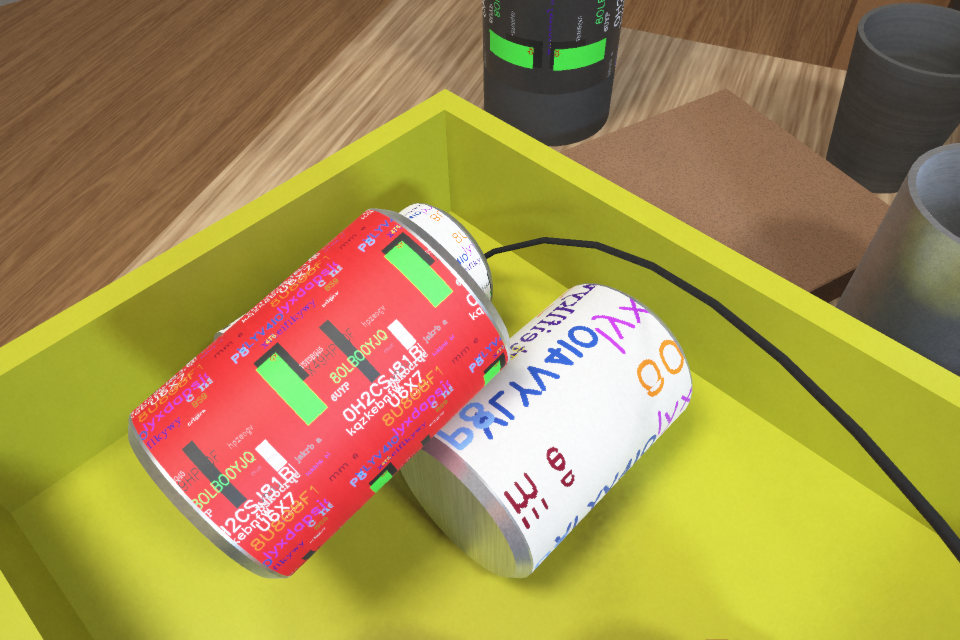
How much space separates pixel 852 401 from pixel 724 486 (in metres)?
0.07

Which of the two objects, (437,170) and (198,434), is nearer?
(198,434)

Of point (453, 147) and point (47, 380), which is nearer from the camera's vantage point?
point (47, 380)

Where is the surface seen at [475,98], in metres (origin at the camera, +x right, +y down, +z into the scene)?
(-0.003, -0.159, 0.531)

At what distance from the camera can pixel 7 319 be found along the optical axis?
5.141 feet

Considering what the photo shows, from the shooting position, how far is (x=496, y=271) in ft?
1.37

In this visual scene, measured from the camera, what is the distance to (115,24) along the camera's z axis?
2.34m

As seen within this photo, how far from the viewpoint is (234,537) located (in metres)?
0.21

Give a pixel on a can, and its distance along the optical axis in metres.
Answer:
(320, 393), 0.219 metres

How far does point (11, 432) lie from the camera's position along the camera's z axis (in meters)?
0.31

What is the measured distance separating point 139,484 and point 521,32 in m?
0.32

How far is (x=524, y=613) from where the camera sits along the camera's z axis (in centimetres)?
29.8

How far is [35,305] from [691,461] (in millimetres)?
1636

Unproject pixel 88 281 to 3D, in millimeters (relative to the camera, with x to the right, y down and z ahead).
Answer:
(-862, -85, 1634)

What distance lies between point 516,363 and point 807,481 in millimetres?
151

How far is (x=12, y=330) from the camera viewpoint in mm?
1547

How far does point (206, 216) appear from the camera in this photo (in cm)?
45.6

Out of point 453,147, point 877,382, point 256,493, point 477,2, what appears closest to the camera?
point 256,493
